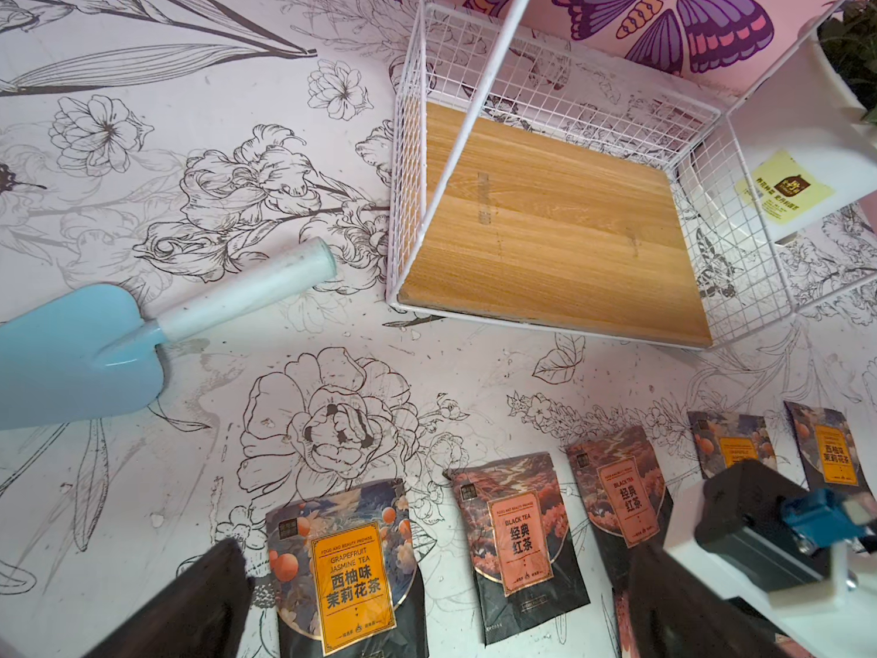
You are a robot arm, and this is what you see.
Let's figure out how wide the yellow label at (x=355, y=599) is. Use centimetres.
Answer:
3.6
